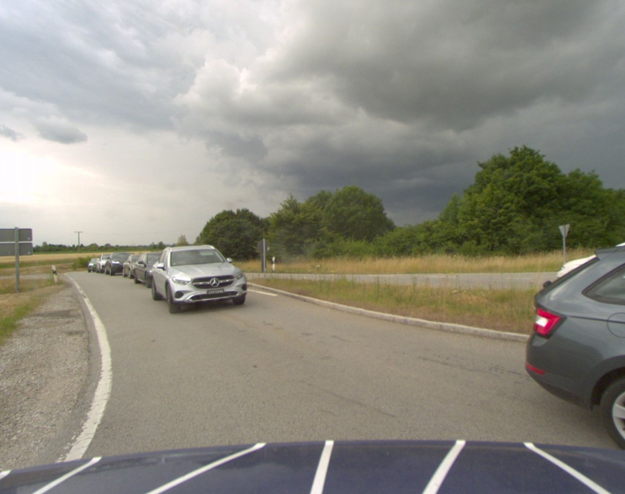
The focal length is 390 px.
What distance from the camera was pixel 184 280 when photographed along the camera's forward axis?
30.5 feet

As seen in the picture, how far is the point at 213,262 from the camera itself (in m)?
11.9

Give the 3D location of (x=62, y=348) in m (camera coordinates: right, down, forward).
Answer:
(-4.63, 1.88, 7.45)

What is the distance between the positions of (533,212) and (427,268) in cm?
1525

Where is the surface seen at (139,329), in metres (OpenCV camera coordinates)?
(-3.71, 1.78, 8.60)

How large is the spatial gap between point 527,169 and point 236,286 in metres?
31.4

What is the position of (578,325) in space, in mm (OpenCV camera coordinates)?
(1875, 553, 2635)

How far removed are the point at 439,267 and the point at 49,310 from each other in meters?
18.0

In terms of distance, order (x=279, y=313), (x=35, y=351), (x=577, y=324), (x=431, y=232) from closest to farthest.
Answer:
1. (x=577, y=324)
2. (x=35, y=351)
3. (x=279, y=313)
4. (x=431, y=232)

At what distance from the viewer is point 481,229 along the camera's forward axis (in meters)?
30.2

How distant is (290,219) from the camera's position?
117 feet

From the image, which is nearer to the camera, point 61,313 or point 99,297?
point 61,313

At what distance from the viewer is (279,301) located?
36.6ft

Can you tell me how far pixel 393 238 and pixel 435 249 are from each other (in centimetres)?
383

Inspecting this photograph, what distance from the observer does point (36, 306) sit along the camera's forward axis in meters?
12.8

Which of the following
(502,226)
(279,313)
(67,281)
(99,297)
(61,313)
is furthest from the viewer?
(502,226)

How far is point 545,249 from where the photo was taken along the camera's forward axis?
29330mm

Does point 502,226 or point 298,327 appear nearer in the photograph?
point 298,327

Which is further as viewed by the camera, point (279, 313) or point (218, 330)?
point (279, 313)

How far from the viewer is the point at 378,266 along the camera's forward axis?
80.5ft

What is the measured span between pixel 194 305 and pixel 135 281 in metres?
11.3

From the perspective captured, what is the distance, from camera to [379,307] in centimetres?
831

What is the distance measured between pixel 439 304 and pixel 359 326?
6.93 feet
